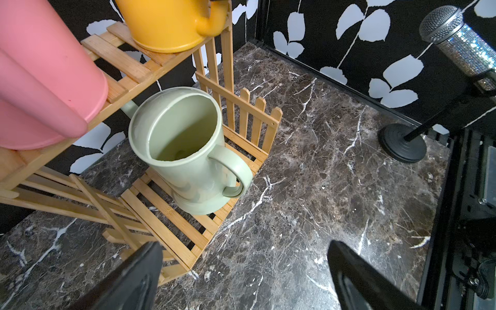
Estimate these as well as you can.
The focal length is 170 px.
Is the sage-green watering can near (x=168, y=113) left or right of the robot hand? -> left
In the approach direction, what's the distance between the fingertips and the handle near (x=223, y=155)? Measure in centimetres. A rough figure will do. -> 12 centimetres
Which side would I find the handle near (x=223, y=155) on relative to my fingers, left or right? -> left
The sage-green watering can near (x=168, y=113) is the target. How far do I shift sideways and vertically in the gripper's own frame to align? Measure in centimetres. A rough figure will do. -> 9 centimetres left / 3 centimetres up
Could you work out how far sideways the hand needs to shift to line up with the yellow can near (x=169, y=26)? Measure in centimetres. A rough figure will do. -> 7 centimetres left
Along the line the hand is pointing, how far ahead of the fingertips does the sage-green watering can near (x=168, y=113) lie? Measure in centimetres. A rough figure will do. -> 15 centimetres
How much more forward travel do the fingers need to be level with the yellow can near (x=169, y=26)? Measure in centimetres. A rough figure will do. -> 14 centimetres
